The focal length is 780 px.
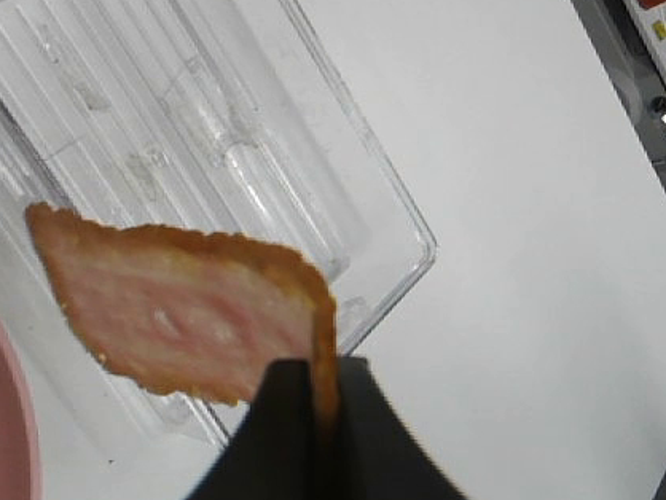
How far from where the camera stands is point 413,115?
0.429 meters

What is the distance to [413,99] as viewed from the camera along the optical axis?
0.431m

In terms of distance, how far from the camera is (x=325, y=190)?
0.374m

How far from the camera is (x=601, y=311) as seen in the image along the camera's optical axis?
1.674ft

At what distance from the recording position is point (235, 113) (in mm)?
350

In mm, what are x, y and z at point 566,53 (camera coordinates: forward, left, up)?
(536, -159, 134)

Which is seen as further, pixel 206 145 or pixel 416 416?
pixel 416 416

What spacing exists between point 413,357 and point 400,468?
1.034ft

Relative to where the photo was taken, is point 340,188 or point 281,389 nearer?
point 281,389

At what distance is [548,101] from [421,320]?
196 millimetres

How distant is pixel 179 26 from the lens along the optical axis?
33.9cm

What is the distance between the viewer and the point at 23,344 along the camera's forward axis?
279mm

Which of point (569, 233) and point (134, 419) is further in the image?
point (569, 233)

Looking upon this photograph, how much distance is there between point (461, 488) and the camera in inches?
15.99

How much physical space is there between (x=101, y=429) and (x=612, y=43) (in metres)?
1.692

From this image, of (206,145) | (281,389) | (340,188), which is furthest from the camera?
(340,188)

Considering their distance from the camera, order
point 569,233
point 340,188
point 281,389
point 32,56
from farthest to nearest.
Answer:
point 569,233 > point 340,188 > point 32,56 > point 281,389

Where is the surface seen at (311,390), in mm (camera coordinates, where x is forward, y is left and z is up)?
(106, 3, -19)

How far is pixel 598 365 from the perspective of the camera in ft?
1.638

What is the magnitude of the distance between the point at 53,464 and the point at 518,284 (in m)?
0.281

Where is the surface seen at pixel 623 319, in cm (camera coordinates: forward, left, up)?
(52.6, -19.0, -4.5)

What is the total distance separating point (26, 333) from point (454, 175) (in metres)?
0.251

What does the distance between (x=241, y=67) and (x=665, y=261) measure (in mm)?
363
